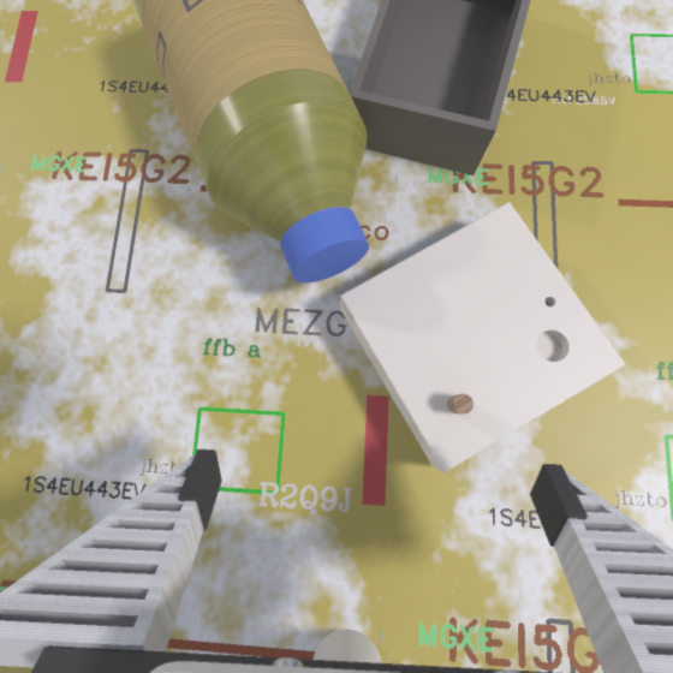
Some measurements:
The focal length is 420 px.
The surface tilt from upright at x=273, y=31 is 71°.
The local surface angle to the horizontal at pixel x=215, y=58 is 18°.
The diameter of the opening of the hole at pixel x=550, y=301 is 0.004 m.
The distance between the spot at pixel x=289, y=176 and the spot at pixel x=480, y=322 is 0.086 m.
